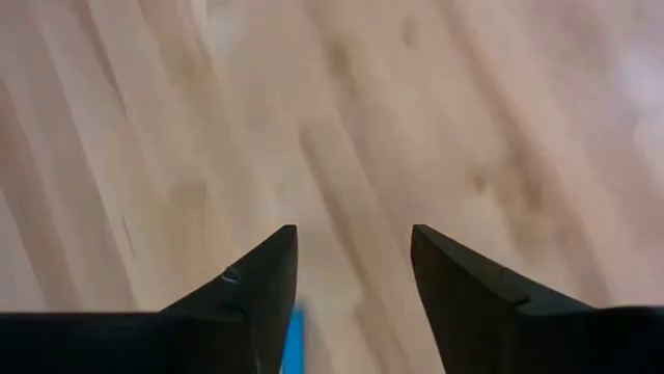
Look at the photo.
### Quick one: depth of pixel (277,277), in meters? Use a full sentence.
Measured from the camera, pixel (277,277) is 0.075 meters away.

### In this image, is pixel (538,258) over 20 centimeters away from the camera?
yes

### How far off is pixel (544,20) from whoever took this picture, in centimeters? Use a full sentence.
Measured from the camera, pixel (544,20) is 28.8 centimeters away.

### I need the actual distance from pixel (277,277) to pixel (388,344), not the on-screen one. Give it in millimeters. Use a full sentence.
Pixel (277,277) and pixel (388,344) sit about 232 millimeters from each other.

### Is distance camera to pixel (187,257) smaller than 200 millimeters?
no

